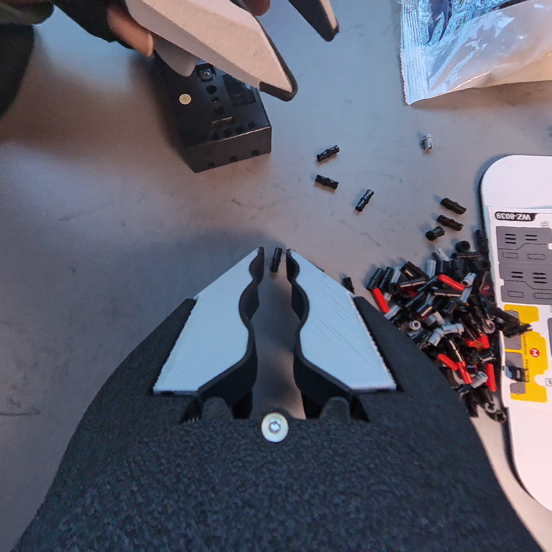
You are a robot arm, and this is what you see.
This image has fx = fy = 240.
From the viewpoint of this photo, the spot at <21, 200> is 16.0 centimetres away.
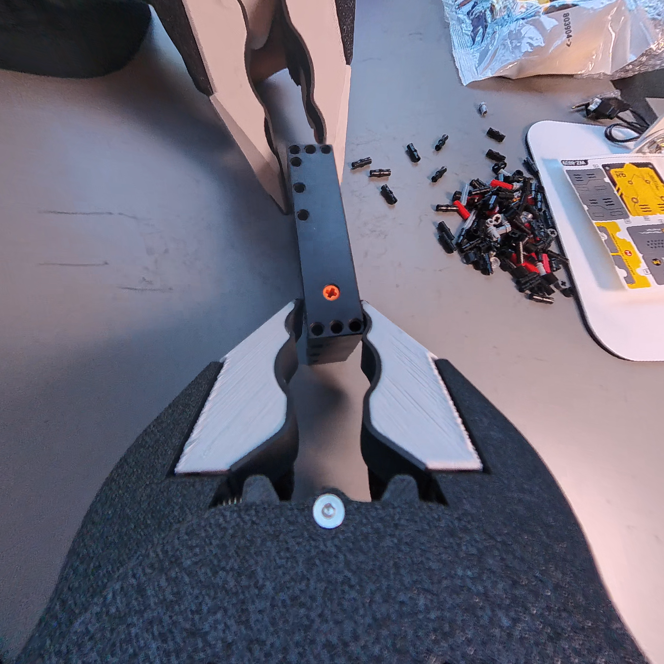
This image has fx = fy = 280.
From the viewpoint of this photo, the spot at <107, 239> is 17.3 centimetres away.
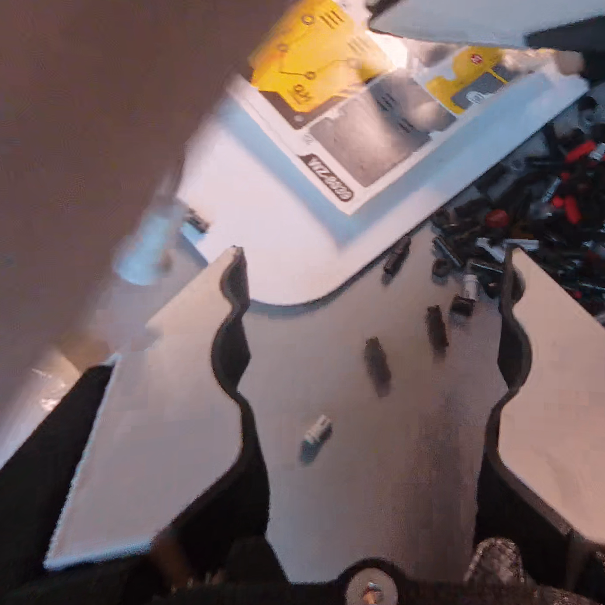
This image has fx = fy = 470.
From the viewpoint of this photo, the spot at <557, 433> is 7.0 centimetres away.
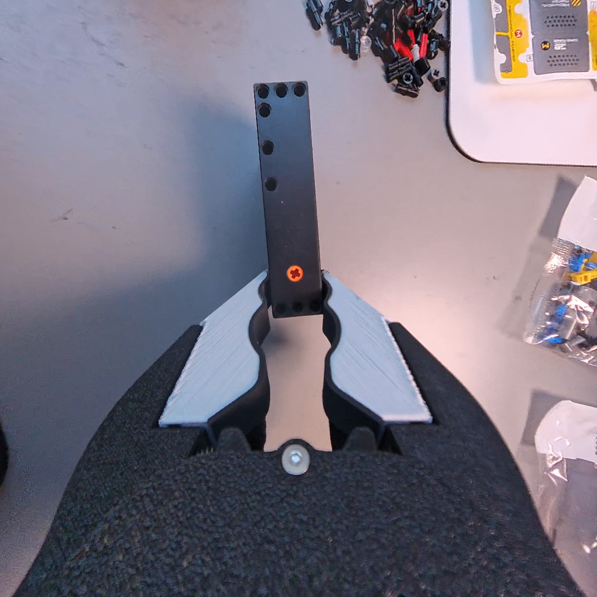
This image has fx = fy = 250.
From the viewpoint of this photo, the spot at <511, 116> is 18.1 centimetres away.
